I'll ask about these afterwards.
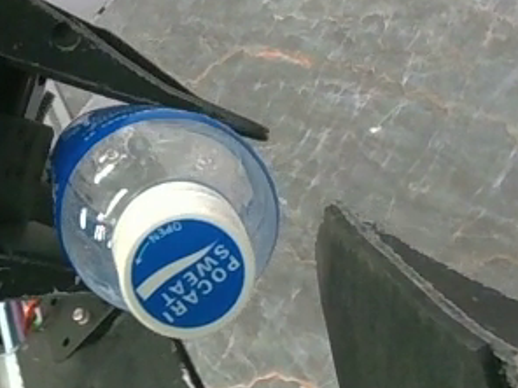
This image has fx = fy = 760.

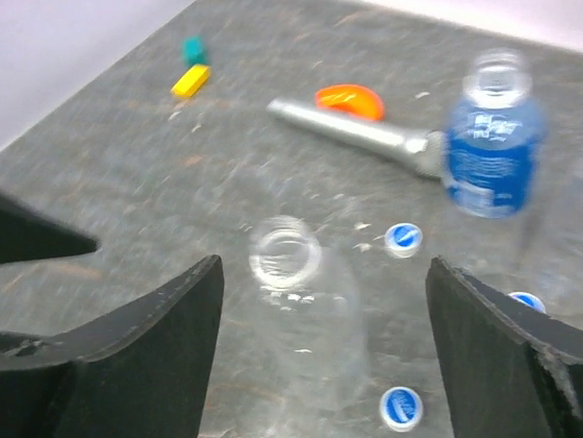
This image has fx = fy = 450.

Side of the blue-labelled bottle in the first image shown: left.
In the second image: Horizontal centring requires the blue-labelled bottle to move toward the left.
